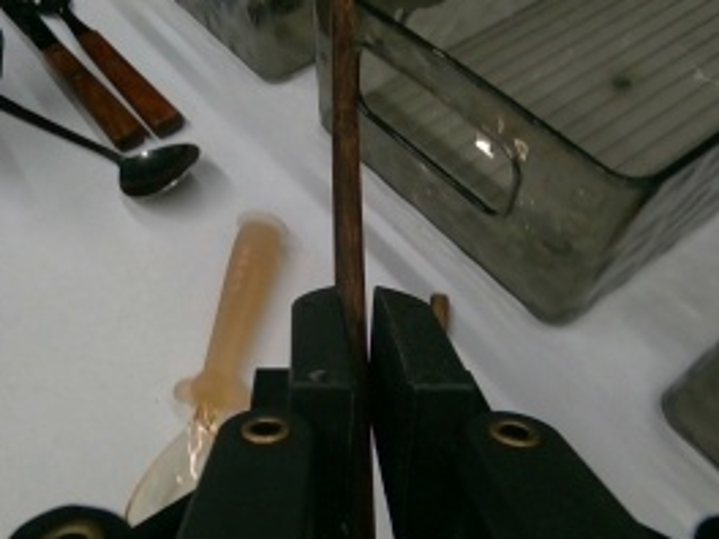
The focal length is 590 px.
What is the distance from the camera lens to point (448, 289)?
23.2cm

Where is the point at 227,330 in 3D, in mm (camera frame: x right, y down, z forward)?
(-48, 22, 210)

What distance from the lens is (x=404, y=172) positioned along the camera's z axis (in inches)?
9.66

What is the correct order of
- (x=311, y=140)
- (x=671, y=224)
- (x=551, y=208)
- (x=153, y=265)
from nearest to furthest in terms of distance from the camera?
1. (x=551, y=208)
2. (x=671, y=224)
3. (x=153, y=265)
4. (x=311, y=140)

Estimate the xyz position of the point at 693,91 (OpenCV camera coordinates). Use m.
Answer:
(0.155, -0.083, 0.298)

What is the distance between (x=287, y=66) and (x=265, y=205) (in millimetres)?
88

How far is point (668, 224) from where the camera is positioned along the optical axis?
0.682 feet

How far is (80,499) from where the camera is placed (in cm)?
18.5

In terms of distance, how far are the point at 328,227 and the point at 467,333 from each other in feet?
0.240

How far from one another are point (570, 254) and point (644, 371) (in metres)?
0.054

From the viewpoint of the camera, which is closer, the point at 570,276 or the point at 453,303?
the point at 570,276

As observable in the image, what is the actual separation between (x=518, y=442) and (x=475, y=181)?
0.157 meters

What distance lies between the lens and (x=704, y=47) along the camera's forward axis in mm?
317

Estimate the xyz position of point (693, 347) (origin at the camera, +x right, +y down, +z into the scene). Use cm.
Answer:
(11.6, 2.7, 21.9)

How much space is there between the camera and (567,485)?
60 mm

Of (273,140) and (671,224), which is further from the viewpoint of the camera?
(273,140)

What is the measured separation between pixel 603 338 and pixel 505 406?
4.6 cm

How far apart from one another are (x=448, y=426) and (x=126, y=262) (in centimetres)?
20.2

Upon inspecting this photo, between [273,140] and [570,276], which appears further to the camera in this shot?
[273,140]

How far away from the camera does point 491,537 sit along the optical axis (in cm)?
6.1

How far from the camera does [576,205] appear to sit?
180 millimetres

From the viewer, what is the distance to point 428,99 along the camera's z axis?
21.7 cm

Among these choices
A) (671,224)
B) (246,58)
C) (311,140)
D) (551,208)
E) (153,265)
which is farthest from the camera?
(246,58)
